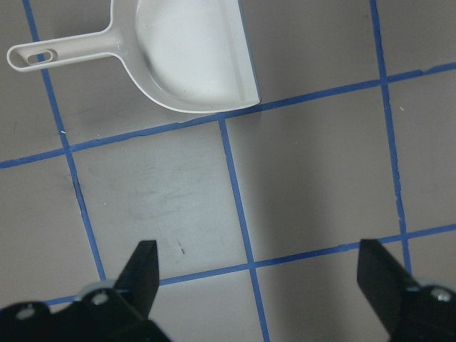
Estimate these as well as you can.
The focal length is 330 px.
Cutting the photo along a vertical line between the dustpan handle and the cream dustpan, which half, left or right, would the dustpan handle end up in?
left
Which side of the image centre is crowded by the dustpan handle, left or right?
left
